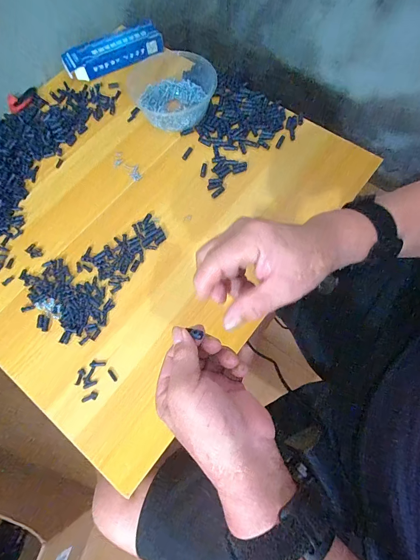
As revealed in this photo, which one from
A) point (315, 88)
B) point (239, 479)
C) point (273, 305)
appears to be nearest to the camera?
point (239, 479)

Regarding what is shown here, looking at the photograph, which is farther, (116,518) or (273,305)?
(116,518)

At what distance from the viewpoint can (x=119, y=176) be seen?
503 millimetres

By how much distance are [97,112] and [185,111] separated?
0.518ft

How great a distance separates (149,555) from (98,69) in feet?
2.410

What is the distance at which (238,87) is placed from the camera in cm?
54.7

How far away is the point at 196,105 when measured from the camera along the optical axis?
52.0 centimetres

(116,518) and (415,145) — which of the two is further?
(415,145)

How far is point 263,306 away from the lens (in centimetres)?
25.3

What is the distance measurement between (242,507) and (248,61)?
3.270 ft

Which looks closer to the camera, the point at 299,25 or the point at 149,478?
the point at 149,478

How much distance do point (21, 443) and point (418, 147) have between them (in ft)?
4.662

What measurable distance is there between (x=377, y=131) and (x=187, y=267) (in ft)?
2.516

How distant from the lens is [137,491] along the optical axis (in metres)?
0.368

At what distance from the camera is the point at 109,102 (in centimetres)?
55.3

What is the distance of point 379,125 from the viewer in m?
0.855

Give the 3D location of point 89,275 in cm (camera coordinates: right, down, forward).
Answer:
(-17.3, -0.7, 44.7)

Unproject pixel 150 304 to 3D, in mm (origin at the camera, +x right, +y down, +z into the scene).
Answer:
(-81, 34, 425)

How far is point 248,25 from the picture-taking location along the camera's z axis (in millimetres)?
768

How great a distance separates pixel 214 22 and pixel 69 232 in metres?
0.691

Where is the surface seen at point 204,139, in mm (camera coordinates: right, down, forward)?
(-9, -233, 518)

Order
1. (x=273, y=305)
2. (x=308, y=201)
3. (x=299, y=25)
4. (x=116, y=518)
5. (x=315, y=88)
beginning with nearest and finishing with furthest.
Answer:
(x=273, y=305)
(x=116, y=518)
(x=308, y=201)
(x=299, y=25)
(x=315, y=88)

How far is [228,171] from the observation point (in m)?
0.495
